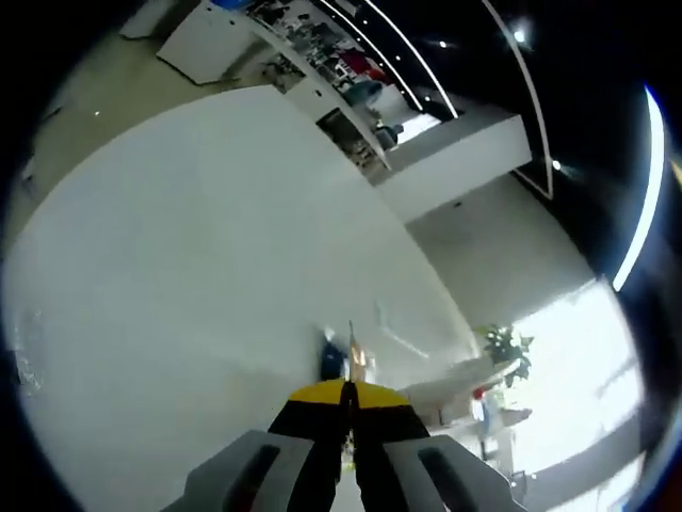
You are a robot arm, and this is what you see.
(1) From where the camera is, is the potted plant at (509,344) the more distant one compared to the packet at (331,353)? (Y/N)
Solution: Y
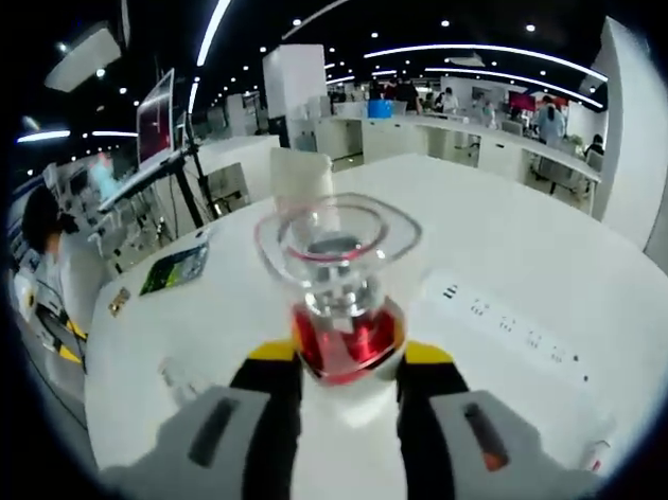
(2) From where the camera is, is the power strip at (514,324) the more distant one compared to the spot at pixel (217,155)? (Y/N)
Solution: N
